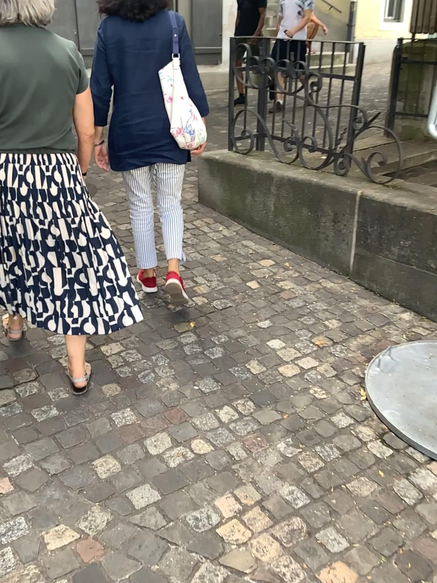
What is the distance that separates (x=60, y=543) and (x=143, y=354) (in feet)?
3.57

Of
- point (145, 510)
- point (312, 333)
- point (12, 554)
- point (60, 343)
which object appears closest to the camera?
point (12, 554)

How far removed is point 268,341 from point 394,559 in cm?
130

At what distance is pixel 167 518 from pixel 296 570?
434mm

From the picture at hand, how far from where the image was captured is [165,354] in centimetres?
275

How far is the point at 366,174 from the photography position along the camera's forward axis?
11.5 ft

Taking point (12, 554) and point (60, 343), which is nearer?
point (12, 554)

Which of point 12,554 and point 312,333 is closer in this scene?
point 12,554

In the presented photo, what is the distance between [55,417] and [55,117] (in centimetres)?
116

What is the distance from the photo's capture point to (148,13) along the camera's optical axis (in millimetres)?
2658

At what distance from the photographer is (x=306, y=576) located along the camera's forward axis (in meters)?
1.70

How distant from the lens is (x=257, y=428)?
2297mm

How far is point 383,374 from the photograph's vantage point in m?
2.61

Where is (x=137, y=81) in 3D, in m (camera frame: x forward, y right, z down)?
(2.74, -0.38, -0.98)

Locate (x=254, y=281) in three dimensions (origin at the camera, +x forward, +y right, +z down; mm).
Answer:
(3490, 219, -62)

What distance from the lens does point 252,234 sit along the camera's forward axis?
162 inches

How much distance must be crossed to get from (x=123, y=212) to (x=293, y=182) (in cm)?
143

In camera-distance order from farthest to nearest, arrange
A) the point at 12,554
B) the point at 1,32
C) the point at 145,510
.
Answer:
the point at 1,32 → the point at 145,510 → the point at 12,554

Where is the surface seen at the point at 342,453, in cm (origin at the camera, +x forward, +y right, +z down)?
(218, 47, 61)

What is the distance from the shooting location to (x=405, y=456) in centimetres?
218

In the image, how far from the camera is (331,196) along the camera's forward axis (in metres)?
3.56

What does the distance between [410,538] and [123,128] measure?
2164 millimetres

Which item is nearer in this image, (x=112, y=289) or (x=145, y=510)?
(x=145, y=510)
